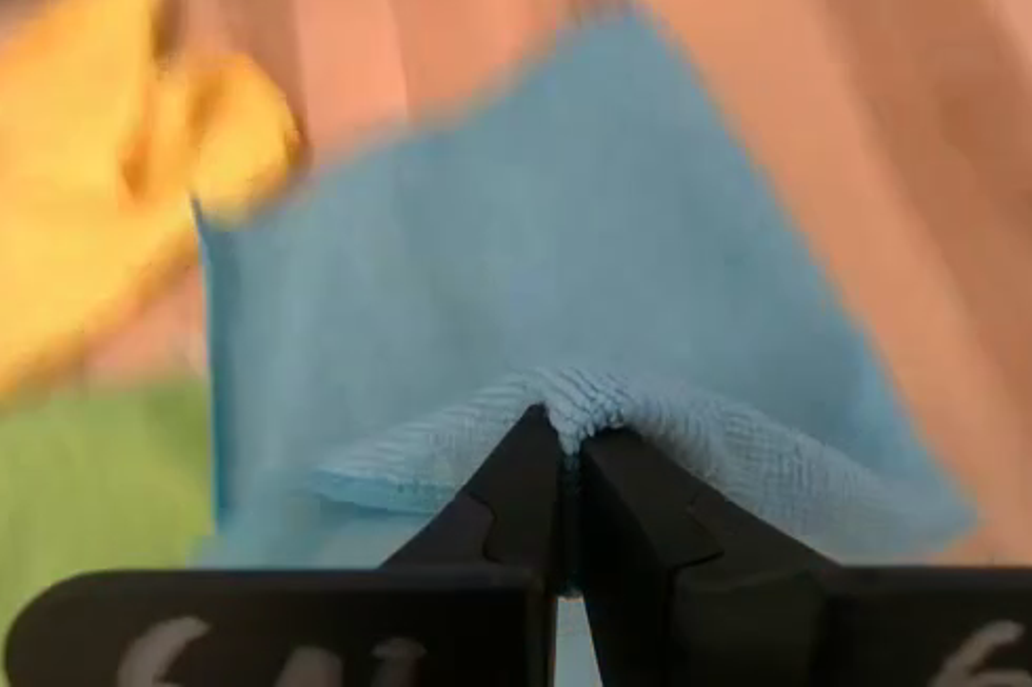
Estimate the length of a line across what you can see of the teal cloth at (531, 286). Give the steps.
True size ~ 20.5 cm
Opposite edges: (210, 291), (827, 283)
Size in pixels = sqrt((827 - 210)**2 + (291 - 283)**2) = 617 px
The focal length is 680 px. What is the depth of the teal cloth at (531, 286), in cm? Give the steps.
Depth = focal length * true size / size in pixels = 680 * 20.5 / 617 = 22.6 cm
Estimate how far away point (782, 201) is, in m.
0.19
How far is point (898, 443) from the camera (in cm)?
16.1
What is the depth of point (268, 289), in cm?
24.5
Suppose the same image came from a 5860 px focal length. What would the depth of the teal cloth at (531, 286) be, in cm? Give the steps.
Depth = focal length * true size / size in pixels = 5860 * 20.5 / 617 = 194.7 cm
